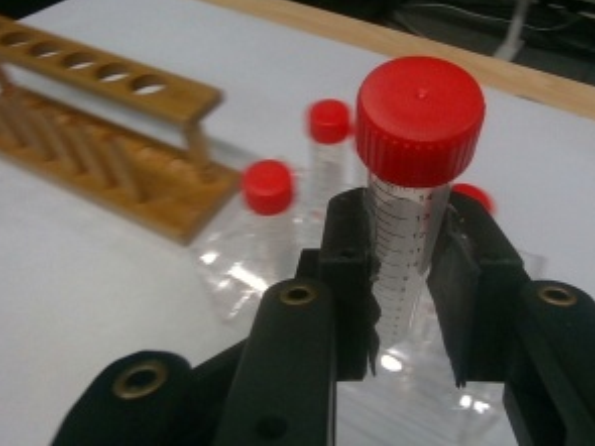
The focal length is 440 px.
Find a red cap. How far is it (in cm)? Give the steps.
Position in the image: (420, 105)
Endpoints: (416, 187), (423, 58)
Apparent size = √((423 - 416)² + (187 - 58)²) = 129 px
Physical size ≈ 1.9 cm
Depth = focal length × physical size / apparent size = 440 × 1.9 / 129 = 6.5 cm
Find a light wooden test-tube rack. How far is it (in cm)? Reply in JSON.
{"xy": [162, 182], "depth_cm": 31.5}
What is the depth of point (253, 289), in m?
0.273
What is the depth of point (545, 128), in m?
0.399
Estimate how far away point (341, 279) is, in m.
0.075
